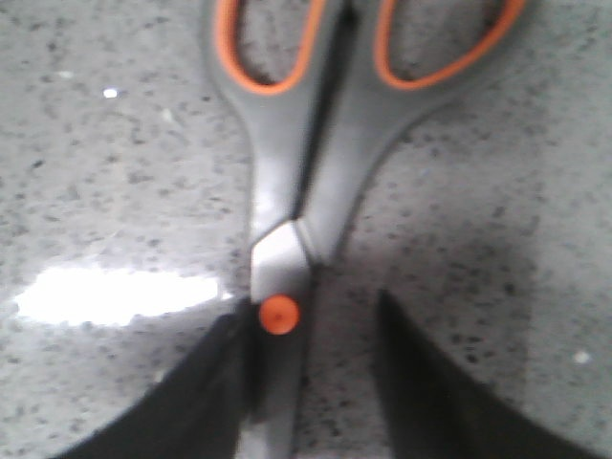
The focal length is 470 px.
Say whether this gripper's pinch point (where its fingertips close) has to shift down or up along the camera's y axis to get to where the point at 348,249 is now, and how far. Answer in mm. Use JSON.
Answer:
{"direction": "up", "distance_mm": 24}

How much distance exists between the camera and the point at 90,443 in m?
0.066

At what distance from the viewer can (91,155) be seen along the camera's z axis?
0.125 meters

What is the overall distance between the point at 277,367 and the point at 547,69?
4.10 inches

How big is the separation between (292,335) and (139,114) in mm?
70

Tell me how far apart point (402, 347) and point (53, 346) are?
9.4cm

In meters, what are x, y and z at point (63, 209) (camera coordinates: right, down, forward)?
(-0.063, -0.002, 0.126)

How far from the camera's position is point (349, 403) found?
12.8cm

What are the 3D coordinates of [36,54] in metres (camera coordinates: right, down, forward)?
(-0.069, -0.043, 0.123)

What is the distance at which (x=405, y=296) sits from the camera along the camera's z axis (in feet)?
0.414

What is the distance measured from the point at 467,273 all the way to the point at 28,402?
0.404 feet

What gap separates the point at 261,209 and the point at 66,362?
0.222 feet

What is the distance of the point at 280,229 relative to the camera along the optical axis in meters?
0.119

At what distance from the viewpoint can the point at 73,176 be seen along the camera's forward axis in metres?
0.125

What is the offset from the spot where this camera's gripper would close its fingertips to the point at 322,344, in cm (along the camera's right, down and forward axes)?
(0.2, 0.2, 1.1)

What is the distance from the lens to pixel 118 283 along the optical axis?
0.126 meters

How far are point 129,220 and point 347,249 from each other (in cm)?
5.8

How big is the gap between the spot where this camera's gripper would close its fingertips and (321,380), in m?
0.016

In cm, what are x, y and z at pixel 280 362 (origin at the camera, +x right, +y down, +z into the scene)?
(-0.6, 3.8, 12.4)

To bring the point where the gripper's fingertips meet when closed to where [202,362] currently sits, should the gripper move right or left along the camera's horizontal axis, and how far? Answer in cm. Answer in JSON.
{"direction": "left", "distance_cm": 2.2}

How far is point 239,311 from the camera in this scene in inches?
4.81

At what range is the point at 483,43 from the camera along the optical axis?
112mm
